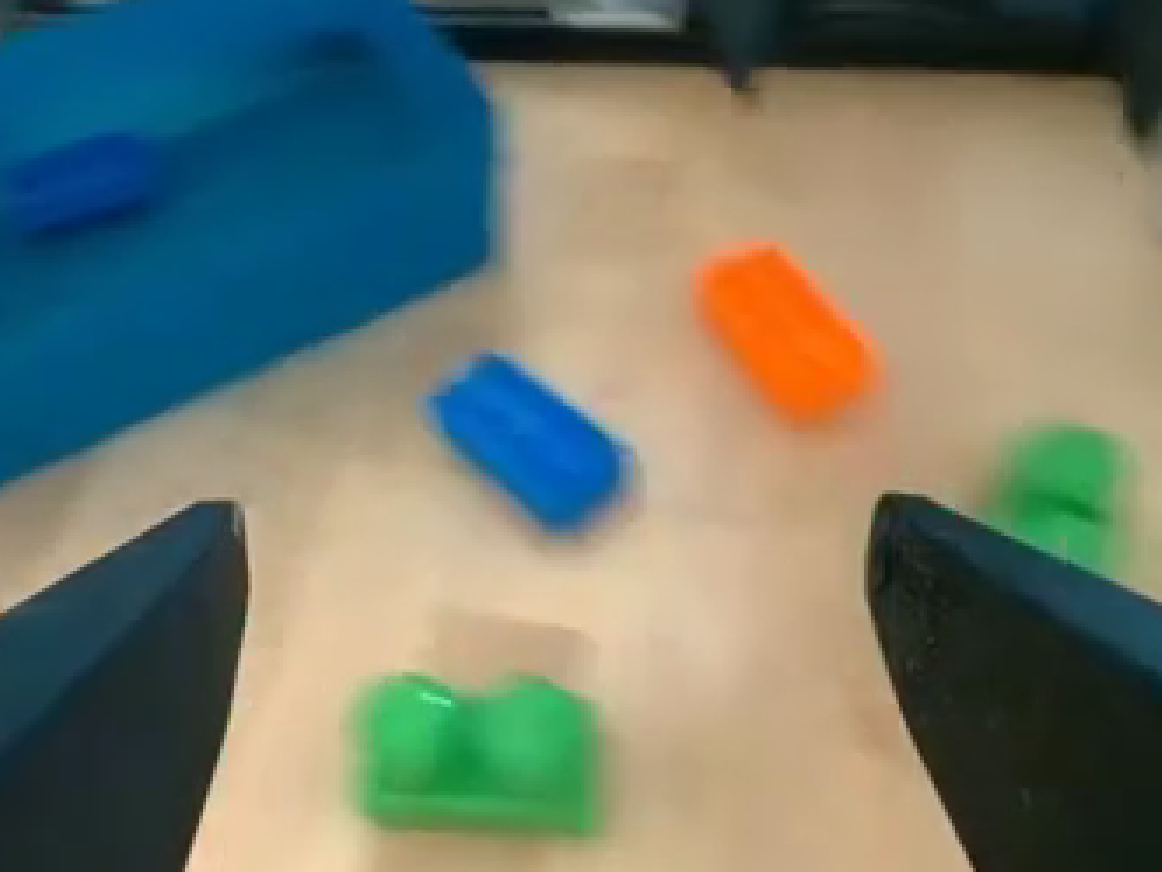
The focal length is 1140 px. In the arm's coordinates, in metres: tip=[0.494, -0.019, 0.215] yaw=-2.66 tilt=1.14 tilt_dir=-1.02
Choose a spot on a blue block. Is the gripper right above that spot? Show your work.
Blue block: pixel (78, 180)
Going straight down, the gripper lands: below the image
Error right in the image: about -0.200 m
Error up in the image: about 0.331 m
Image right, in the arm's axes = (cos(yaw), sin(yaw)) = (cos(-2.66), sin(-2.66)) = (-0.886, -0.463)
Image up, in the arm's axes = (-sin(yaw), cos(yaw)) = (0.463, -0.886)
Move = error right * image right + error up * image up = -0.200 * (-0.886, -0.463) + 0.331 * (0.463, -0.886) = (0.330, -0.201) m
New position = tip + move = (0.494, -0.019) + (0.330, -0.201) = (0.824, -0.220) m
Length of the move = sqrt(0.330^2 + (-0.201)^2) = 0.386 m
Lined up (within 0.02 m)? 0.386 >= 0.02, so no
